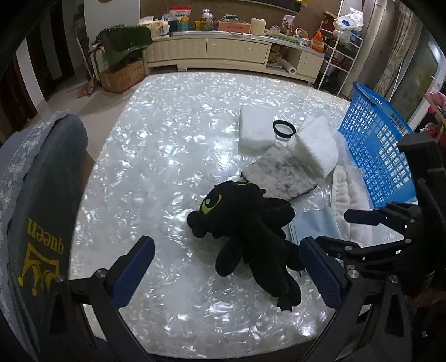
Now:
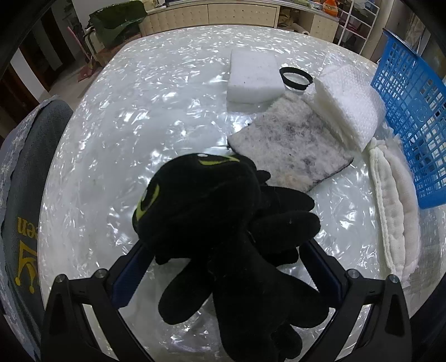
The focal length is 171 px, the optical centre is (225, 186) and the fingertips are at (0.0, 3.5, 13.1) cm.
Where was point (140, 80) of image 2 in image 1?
[171, 119]
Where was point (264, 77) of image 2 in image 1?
[263, 131]
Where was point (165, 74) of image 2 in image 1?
[191, 118]
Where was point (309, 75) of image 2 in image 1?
[293, 126]
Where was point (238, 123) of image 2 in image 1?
[247, 162]
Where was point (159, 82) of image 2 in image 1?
[188, 124]
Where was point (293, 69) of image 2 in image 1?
[282, 121]
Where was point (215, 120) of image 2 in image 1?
[233, 159]
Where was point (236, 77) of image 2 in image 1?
[245, 131]
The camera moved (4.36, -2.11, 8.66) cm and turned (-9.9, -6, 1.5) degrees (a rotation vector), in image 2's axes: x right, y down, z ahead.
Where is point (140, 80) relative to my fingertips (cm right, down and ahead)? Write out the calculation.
Match in image 1: (171, 119)
Lens distortion: too large to triangulate
Estimated depth ≈ 17.9 cm
Right of the camera ≈ -11.6 cm
Down from the camera ≈ -14.4 cm
Offset = (right, down, depth) - fingertips = (-11.6, -14.4, 17.9) - (0.0, 3.5, 13.1) = (-11.6, -17.9, 4.8) cm
Would the fingertips close on that exact spot? no
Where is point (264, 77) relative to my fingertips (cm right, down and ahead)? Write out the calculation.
Match in image 1: (263, 131)
Lens distortion: too large to triangulate
Estimated depth ≈ 14.5 cm
Right of the camera ≈ 4.0 cm
Down from the camera ≈ -11.1 cm
Offset = (right, down, depth) - fingertips = (4.0, -11.1, 14.5) - (0.0, 3.5, 13.1) = (4.0, -14.6, 1.4) cm
Would the fingertips close on that exact spot? no
